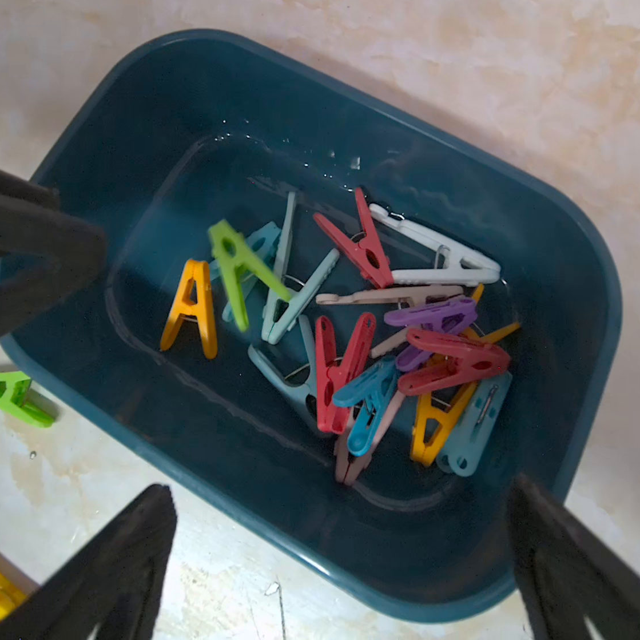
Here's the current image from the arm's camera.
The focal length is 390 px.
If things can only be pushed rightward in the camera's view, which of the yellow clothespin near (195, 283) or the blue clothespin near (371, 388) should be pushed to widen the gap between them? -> the blue clothespin
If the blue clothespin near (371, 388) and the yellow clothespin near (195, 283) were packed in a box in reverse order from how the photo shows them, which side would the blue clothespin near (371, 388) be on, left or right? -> left
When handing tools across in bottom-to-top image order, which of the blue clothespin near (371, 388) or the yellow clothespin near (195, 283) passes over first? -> the blue clothespin
